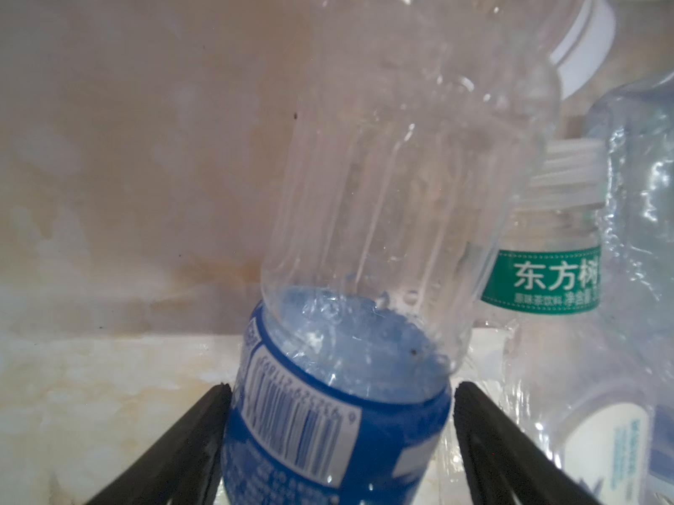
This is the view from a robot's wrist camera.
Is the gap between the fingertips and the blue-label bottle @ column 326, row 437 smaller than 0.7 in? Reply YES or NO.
NO
